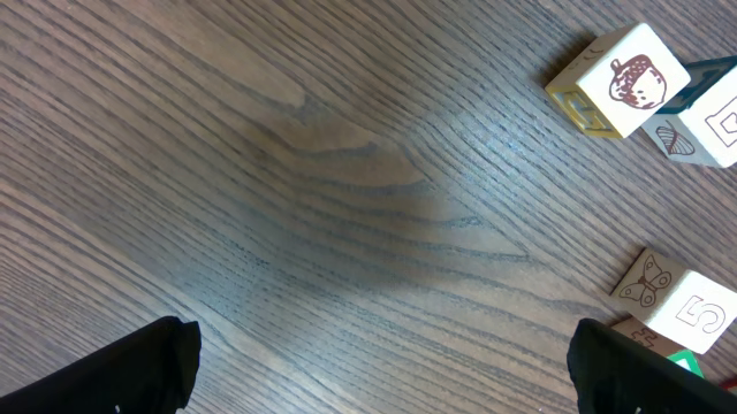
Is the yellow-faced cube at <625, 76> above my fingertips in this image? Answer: Yes.
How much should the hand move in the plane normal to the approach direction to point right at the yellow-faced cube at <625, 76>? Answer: Right by 9.6 centimetres and up by 5.6 centimetres.
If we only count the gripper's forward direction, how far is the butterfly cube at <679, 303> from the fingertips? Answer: 5.4 centimetres.
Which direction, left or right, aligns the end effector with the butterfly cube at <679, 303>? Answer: Right.
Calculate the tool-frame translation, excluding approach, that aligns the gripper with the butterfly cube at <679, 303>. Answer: Right by 13.3 centimetres and down by 3.4 centimetres.
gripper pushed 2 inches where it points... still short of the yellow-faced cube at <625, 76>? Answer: Yes.
